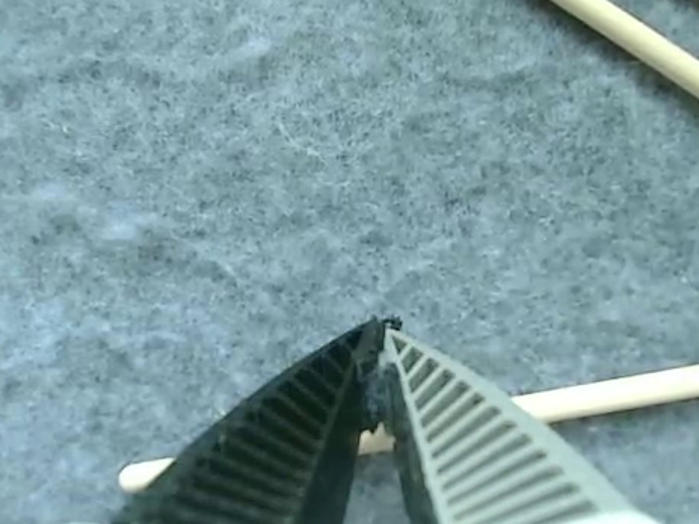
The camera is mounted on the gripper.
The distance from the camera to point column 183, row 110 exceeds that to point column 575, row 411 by 21 millimeters.
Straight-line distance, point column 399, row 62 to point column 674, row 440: 89 millimeters.
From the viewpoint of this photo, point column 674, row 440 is 123 millimeters away.
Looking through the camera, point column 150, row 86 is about 145 millimeters away.
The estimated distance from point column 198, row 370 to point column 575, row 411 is 73 millimeters.
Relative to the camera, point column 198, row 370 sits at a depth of 140 millimeters.
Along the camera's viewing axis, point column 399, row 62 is 136 millimeters out.
